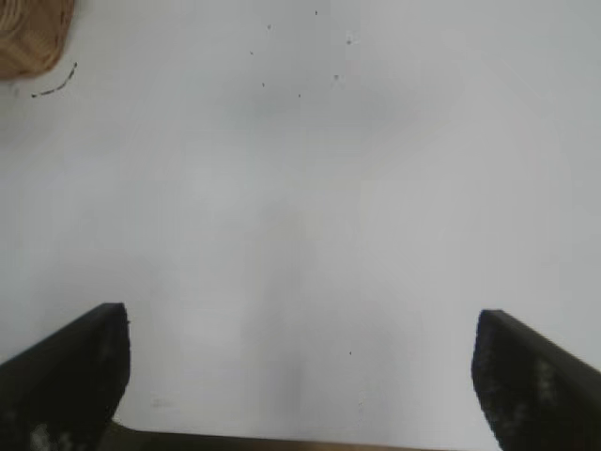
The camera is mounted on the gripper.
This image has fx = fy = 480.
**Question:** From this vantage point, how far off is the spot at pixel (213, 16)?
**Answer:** 43.1 centimetres.

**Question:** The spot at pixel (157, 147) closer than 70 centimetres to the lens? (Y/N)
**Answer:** Y.

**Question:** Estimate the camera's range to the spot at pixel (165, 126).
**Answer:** 39.2 centimetres.

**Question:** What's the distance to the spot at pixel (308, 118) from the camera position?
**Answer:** 38.6 centimetres.

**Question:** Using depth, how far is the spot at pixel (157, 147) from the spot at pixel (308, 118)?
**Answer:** 12.3 centimetres.

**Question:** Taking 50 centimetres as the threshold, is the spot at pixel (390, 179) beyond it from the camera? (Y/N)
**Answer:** N.

